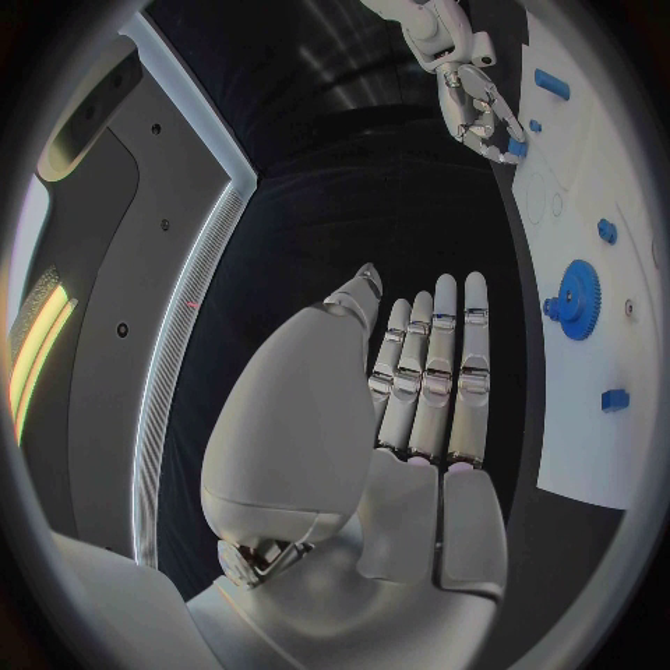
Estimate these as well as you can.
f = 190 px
Prompt: Is the camera closer to the spot at pixel (260, 296) than to the spot at pixel (217, 244)? Answer yes or no.
Response: yes

Prompt: How far away from the viewer does the spot at pixel (261, 210) sit (mm)? Answer in a sentence.
Response: The distance from the camera to the spot at pixel (261, 210) comes out to 1228 millimeters.

Prompt: Not the pixel distance, the real one: how far is the spot at pixel (207, 226) from the spot at pixel (309, 180) (mm)? Answer in a sentence.
Response: The actual distance between the spot at pixel (207, 226) and the spot at pixel (309, 180) is close to 825 millimeters.

Prompt: Estimate the true distance between the spot at pixel (217, 244) and the spot at pixel (261, 210). In mm, please. Answer in a sentence.
Response: The direct distance between the spot at pixel (217, 244) and the spot at pixel (261, 210) works out to 411 millimeters.

